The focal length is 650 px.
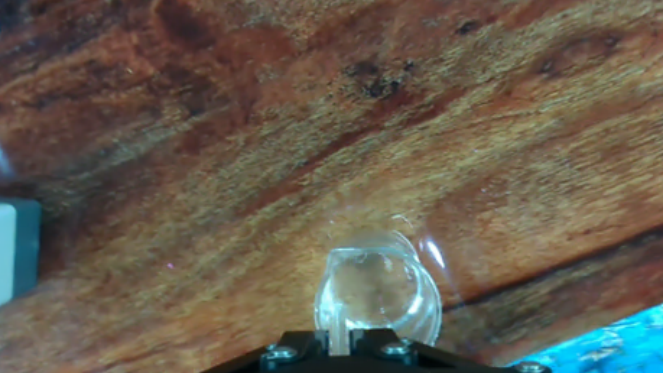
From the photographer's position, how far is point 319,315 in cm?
53.8

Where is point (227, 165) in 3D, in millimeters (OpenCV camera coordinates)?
(-86, -17, 544)

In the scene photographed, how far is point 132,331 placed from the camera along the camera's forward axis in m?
0.56

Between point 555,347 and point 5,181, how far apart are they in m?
0.48

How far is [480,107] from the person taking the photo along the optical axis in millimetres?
535

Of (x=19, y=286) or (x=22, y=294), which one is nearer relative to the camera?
(x=19, y=286)

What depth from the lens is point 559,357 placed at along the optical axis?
0.55m

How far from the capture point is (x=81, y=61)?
538mm

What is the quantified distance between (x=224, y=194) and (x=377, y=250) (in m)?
0.14

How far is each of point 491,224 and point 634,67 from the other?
0.17 metres

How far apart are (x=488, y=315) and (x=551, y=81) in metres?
0.20

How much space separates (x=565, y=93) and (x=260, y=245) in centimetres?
28.2

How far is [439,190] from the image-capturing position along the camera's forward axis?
54.2 cm

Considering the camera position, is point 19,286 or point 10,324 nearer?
point 19,286

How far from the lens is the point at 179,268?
553mm

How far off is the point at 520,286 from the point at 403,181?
133 mm

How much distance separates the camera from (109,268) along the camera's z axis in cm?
55.4

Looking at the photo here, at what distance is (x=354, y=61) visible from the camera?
21.01 inches

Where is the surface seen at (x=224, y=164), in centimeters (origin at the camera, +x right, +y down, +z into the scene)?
(-8.9, -1.9, 54.4)

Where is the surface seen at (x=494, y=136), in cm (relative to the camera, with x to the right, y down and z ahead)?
(13.5, -4.1, 53.7)
